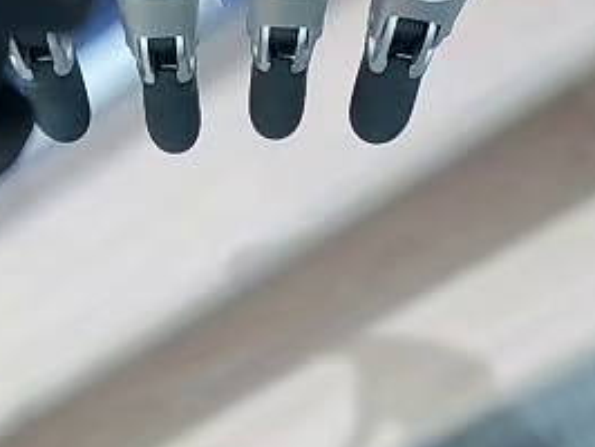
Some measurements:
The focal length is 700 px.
Which is farther from the spot the photo was taken from, point (278,246) or point (477,273)?

I think point (477,273).

depth from camera for point (551,338)
Measure in centimeters.

Point (551,338) sits about 63.0 cm away.

Could you estimate how far point (506,381) is from the camera (centimeters)?

62.6 cm from the camera.

